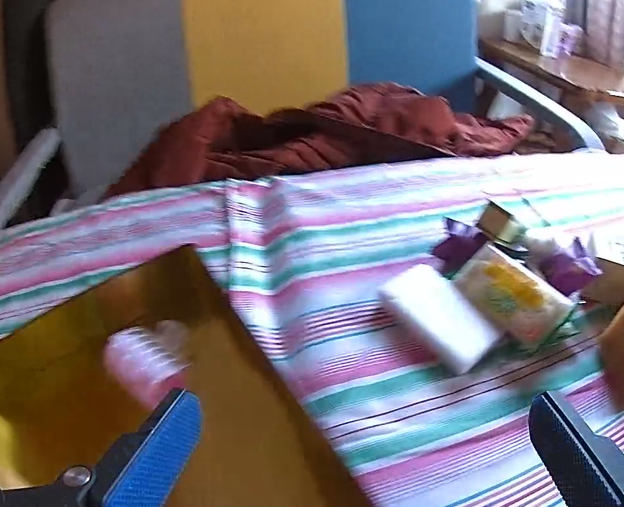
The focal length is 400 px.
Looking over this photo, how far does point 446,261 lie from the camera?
1.187 feet

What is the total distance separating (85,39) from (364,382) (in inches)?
38.88

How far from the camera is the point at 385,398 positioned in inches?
10.22

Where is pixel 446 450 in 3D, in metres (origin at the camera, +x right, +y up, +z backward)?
(0.084, -0.128, -0.225)

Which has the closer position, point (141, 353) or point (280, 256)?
point (141, 353)

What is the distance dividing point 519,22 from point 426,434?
4.650 ft

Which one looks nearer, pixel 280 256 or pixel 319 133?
pixel 280 256

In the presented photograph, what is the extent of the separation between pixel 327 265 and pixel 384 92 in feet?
1.323

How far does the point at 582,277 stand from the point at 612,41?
143.5cm

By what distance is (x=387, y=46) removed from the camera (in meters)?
0.884

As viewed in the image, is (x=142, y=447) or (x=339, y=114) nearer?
(x=142, y=447)

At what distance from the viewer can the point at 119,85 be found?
0.823 metres

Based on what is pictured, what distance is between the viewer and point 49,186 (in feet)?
2.960

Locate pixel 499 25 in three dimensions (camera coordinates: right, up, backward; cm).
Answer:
(65.1, 85.2, -116.6)

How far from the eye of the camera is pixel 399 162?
56.5 cm

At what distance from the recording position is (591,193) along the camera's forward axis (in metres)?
0.455

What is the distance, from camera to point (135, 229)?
0.433m
